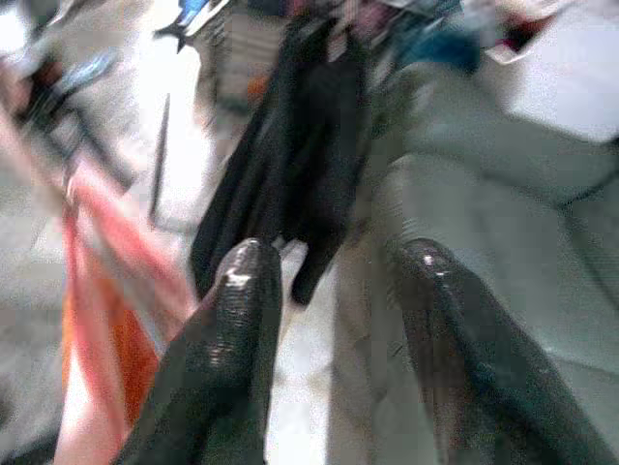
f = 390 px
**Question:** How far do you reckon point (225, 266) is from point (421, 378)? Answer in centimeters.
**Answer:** 4.6 centimeters

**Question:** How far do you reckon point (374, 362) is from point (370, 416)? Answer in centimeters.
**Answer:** 10.3 centimeters

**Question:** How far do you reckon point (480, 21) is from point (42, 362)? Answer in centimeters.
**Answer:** 140.3 centimeters

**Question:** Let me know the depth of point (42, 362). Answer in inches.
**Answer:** 33.9 inches

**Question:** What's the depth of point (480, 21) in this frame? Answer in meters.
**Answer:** 1.085 meters

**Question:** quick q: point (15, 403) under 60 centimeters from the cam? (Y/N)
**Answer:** N

